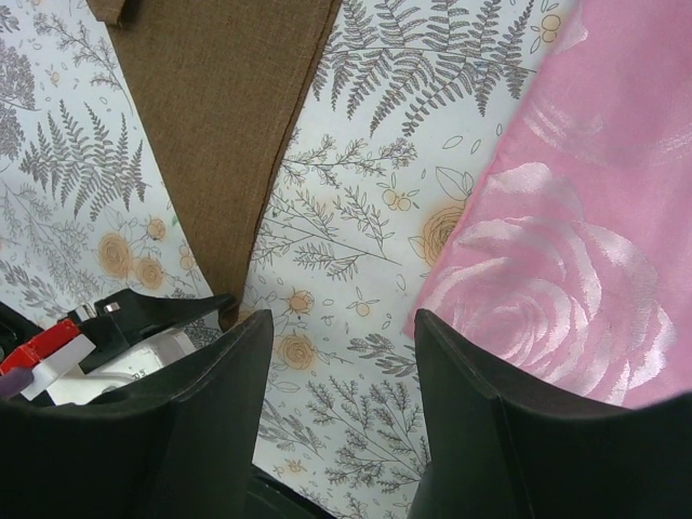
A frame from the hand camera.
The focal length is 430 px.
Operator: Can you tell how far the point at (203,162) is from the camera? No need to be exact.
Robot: 12 in.
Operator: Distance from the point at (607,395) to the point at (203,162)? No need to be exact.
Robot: 12 in.
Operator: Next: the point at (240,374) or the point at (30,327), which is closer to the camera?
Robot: The point at (240,374).
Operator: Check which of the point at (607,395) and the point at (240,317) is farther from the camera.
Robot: The point at (240,317).
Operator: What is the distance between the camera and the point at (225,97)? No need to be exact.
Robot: 12 in.
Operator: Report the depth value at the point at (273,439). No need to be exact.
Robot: 13 in.
